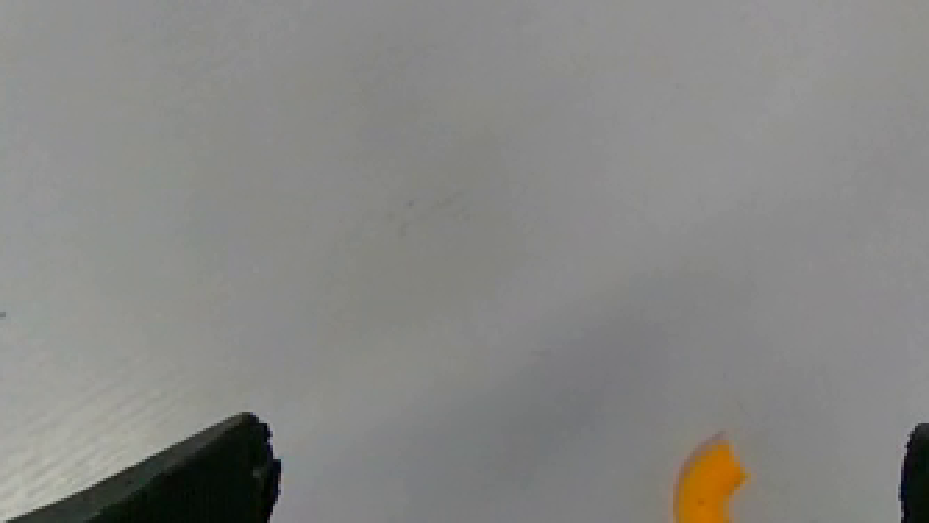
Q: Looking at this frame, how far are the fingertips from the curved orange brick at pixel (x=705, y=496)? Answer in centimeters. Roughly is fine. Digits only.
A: 25
